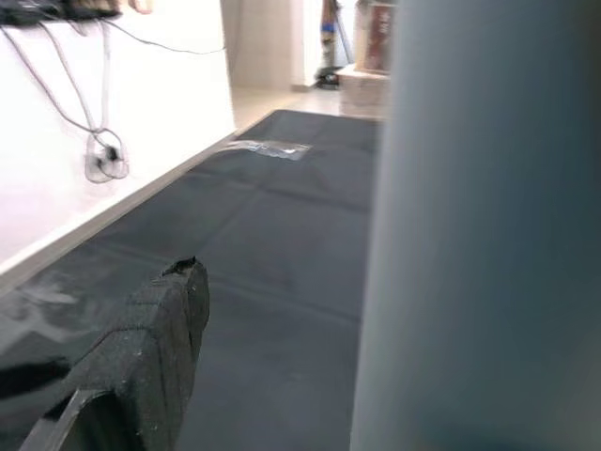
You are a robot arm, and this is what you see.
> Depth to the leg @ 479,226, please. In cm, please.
5.1
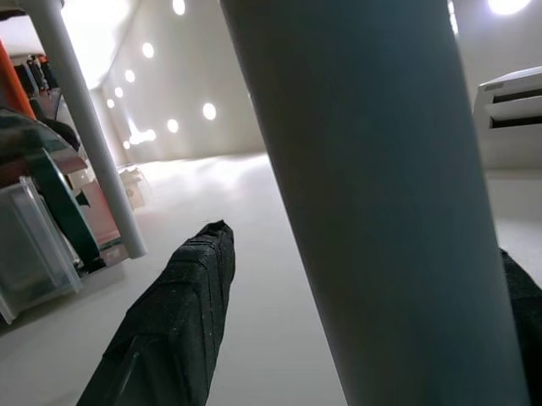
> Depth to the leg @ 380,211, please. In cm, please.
6.1
